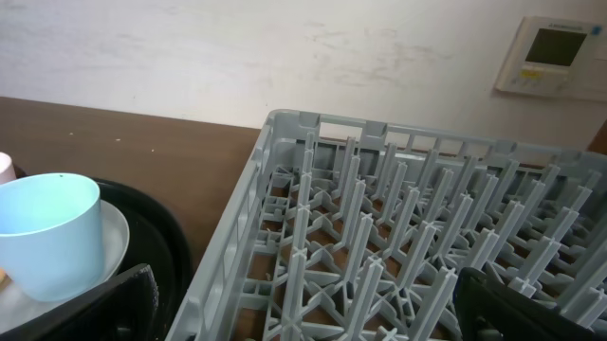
Q: Does the plate at <22, 309> appear on the right-hand side relative to the gripper? Reply YES or NO.
A: NO
Q: Distance the end effector must still advance to draw level with the plate at <22, 309>? [centimetres]
A: 10.1 cm more.
Q: Should the end effector go left or right so it's aligned with the blue cup at <51, 235>?
A: That's left.
